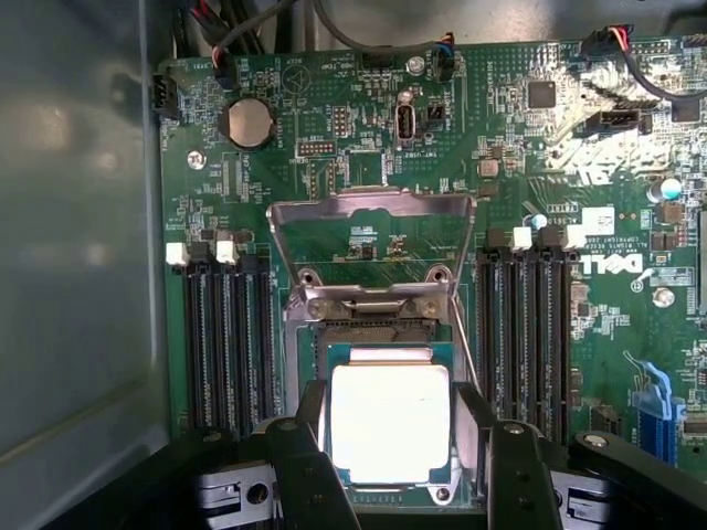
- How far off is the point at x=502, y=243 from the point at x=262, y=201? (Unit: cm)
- approximately 10.0 centimetres
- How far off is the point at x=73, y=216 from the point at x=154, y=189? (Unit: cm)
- approximately 5.1 centimetres
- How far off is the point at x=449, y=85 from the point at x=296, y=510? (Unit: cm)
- approximately 16.7 centimetres
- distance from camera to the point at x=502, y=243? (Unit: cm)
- approximately 16.5 centimetres
